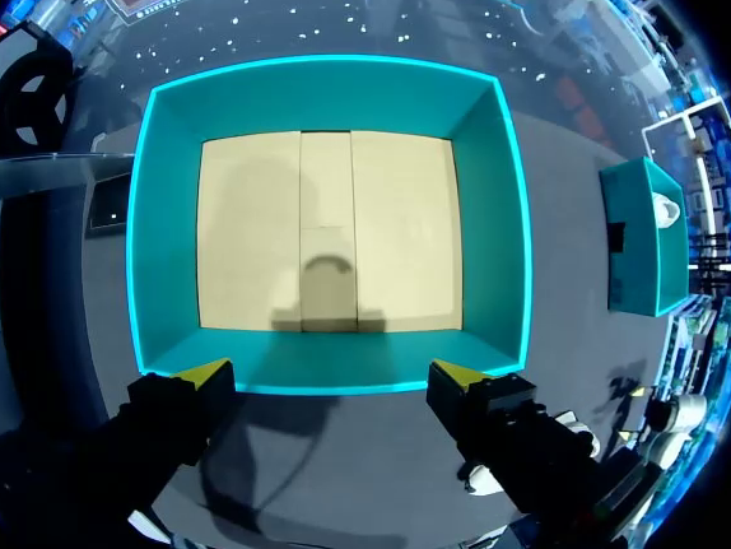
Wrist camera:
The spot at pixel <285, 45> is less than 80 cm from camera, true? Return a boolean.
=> True
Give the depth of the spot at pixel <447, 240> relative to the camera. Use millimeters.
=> About 346 mm.
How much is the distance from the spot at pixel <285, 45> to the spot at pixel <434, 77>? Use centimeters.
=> About 28 cm.
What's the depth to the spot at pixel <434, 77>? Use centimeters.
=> About 21 cm.
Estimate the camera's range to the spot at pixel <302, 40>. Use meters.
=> About 0.31 m.
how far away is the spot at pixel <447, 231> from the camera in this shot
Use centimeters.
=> About 35 cm.
